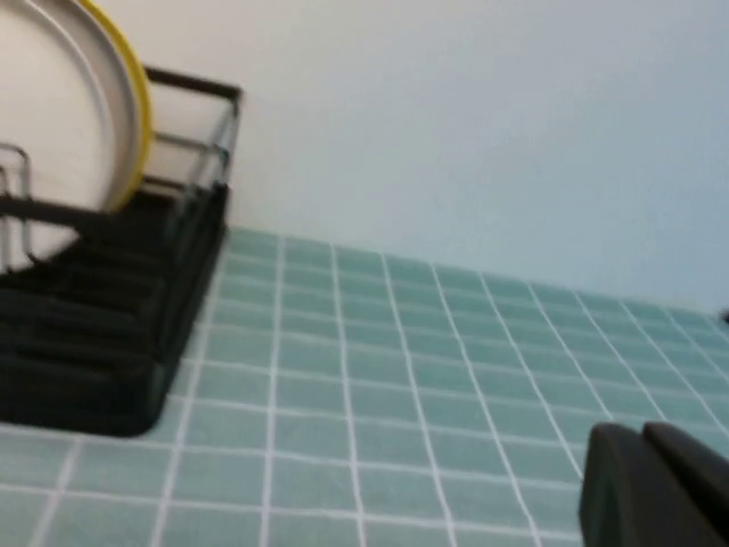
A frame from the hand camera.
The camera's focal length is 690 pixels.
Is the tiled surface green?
Yes, a muted green.
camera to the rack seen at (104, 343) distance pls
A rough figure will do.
397 millimeters
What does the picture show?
A black rack holding a round white item with a yellow rim stands on a green tiled surface with white grout lines, against a plain pale wall, with part of a dark gripper at the lower right.
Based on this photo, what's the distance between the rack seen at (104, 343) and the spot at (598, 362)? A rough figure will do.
402 millimeters
